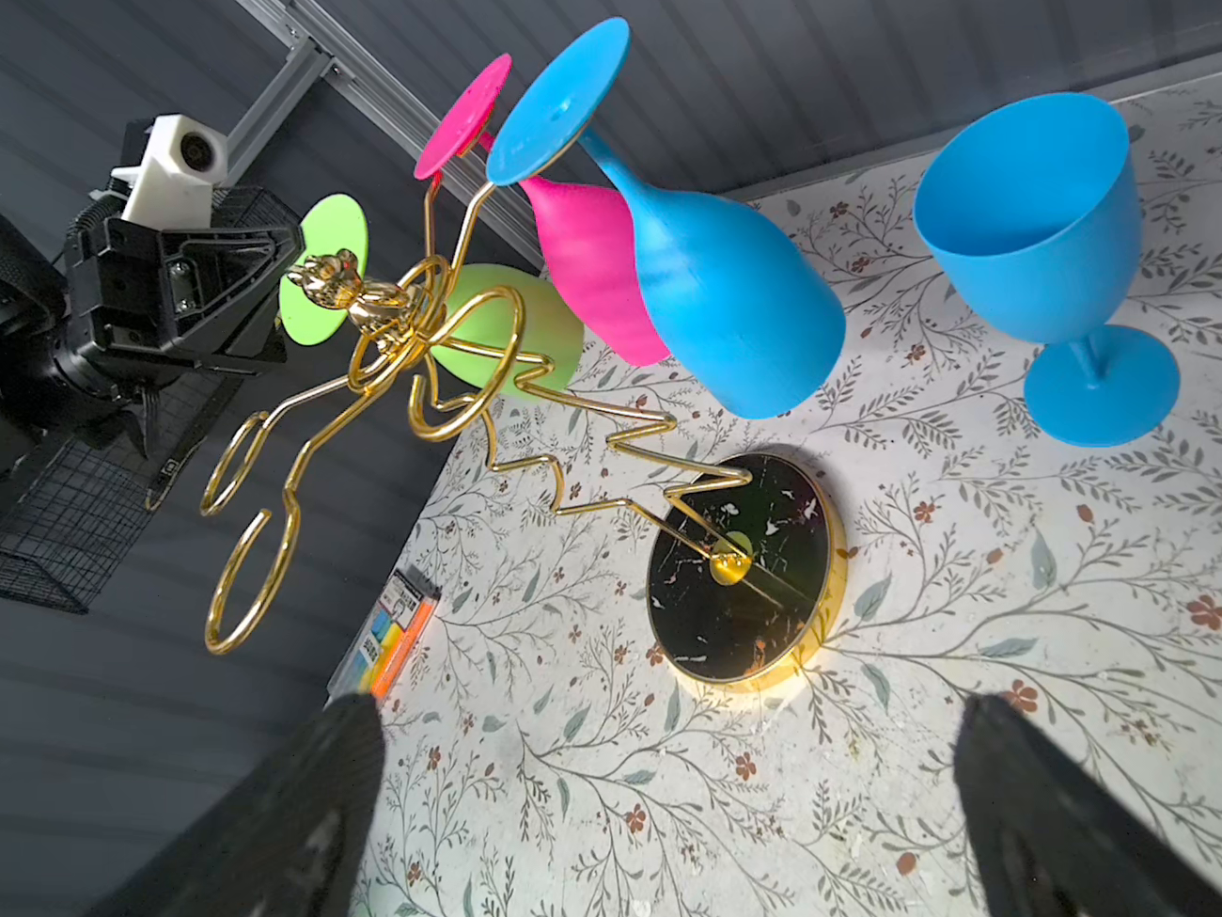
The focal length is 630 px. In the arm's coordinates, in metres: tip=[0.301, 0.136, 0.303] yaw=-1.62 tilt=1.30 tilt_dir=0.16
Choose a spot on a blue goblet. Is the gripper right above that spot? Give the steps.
Blue goblet: at (1026, 197)
Where the gripper would land: (1079, 905)
Error right in the picture ≈ 0.104 m, ignoring height (the point only appears left of the landing spot because of the viewpoint)
Error up in the picture ≈ 0.241 m
Picture right, in the arm's axes = (cos(yaw), sin(yaw)) = (cos(-1.62), sin(-1.62)) = (-0.049, -0.999)
Picture up, in the arm's axes = (-sin(yaw), cos(yaw)) = (0.999, -0.049)
Move = error right × picture right + error up × picture up = 0.104 × (-0.049, -0.999) + 0.241 × (0.999, -0.049) = (0.236, -0.116) m
New position = tip + move = (0.301, 0.136) + (0.236, -0.116) = (0.537, 0.020) m
Length of the move = √(0.236² + (-0.116)²) = 0.263 m
Lined up (within 0.02 m)? 0.263 ≥ 0.02, so no
